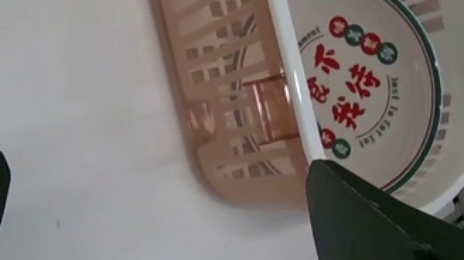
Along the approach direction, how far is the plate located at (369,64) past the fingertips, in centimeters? 23.5 cm.
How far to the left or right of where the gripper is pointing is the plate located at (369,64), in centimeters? Right by 16.3 cm.
